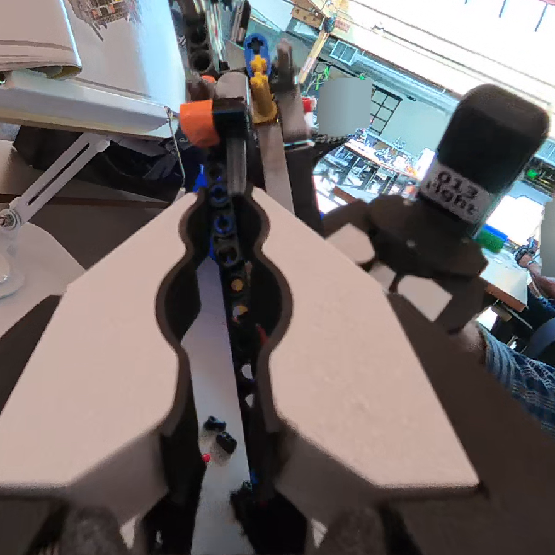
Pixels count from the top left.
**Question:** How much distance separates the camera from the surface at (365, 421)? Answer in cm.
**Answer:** 7.4 cm.

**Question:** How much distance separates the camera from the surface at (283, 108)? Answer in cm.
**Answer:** 15.5 cm.

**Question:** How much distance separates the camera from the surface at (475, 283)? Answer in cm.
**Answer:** 29.3 cm.

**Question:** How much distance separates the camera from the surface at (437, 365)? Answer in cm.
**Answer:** 8.4 cm.

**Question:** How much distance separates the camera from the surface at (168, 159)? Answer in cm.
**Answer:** 75.8 cm.

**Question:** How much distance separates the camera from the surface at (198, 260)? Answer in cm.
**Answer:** 12.1 cm.

